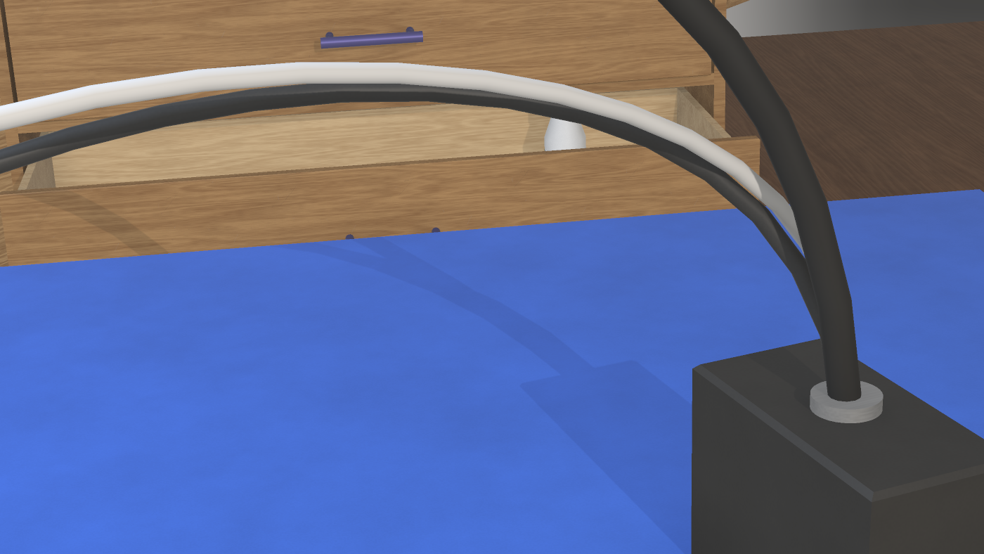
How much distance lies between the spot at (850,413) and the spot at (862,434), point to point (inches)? 0.4
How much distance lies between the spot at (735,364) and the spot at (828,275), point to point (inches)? 2.9
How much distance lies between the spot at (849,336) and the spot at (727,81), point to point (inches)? 3.9
